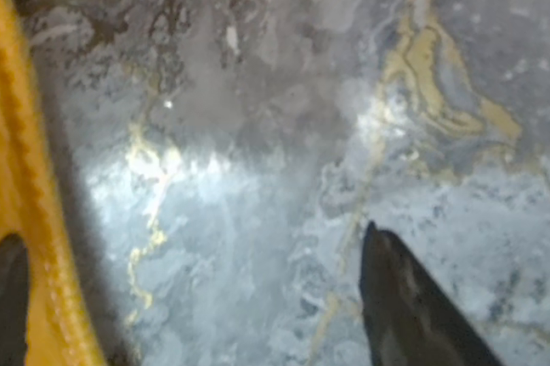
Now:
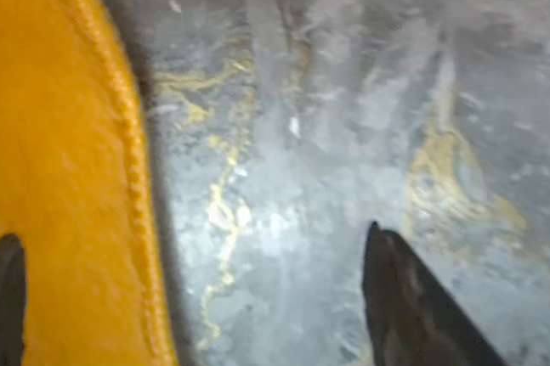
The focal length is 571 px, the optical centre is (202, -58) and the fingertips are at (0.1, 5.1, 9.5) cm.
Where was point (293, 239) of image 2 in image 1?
[237, 181]
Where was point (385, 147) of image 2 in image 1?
[348, 54]
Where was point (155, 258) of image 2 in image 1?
[58, 225]
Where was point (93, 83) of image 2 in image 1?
out of view
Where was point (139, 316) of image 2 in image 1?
[43, 300]
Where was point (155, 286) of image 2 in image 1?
[60, 261]
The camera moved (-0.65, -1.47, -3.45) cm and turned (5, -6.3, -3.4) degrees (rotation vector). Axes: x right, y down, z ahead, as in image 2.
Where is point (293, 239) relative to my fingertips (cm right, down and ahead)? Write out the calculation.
Match in image 1: (237, 181)
Lens distortion: small, but non-square pixels can throw off triangulation
Depth ≈ 13.6 cm
Right of the camera ≈ 2.2 cm
Down from the camera ≈ 6.6 cm
Offset = (right, down, depth) − fingertips = (2.2, 6.6, 13.6) − (0.1, 5.1, 9.5) = (2.1, 1.5, 4.1) cm
Would closing now pinch that exact spot? no
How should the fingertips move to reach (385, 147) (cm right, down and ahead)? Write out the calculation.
Match in image 1: (348, 54)
Lens distortion: small
With the camera's turn undone = (348, 54) rotated by (-5, 6.3, 3.4) degrees = (412, 123)
Shift in x = 412 − 385 = 27 px
Pixels from centre = 412 − 202 = 210 px
Depth = (focal length × move right − pixels from centre × move ahead) ÷ shift = (571 × (-0.65) − 210 × (-3.45)) ÷ 27 = (-371.15 − (-724.5)) ÷ 27 = 353.35 ÷ 27 = 13.1 cm
Right of the camera ≈ 4.2 cm
Down from the camera ≈ 4.4 cm
Offset = (right, down, depth) − fingertips = (4.2, 4.4, 13.1) − (0.1, 5.1, 9.5) = (4.1, -0.7, 3.6) cm
Would closing now pinch that exact spot? no
